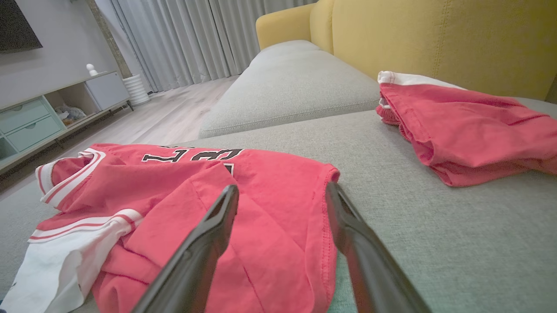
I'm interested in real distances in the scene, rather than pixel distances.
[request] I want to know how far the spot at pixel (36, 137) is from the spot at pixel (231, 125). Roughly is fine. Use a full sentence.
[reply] Going straight from the spot at pixel (36, 137) to the spot at pixel (231, 125) covers 2.08 m.
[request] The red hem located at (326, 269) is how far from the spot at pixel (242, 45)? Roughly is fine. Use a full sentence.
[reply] The spot at pixel (242, 45) and the red hem located at (326, 269) are 3.69 m apart.
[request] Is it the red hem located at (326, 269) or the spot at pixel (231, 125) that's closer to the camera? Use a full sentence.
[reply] Of the red hem located at (326, 269) and the spot at pixel (231, 125), the lower depth value goes to the red hem located at (326, 269).
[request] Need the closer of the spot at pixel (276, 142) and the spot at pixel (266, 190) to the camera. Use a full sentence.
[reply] Of the spot at pixel (276, 142) and the spot at pixel (266, 190), the shallower in depth is the spot at pixel (266, 190).
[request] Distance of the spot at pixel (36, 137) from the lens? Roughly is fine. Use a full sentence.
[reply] The image puts the spot at pixel (36, 137) at a depth of 1.61 m.
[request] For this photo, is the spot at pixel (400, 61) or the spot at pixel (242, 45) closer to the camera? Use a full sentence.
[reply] Of the spot at pixel (400, 61) and the spot at pixel (242, 45), the camera is closer to the spot at pixel (400, 61).
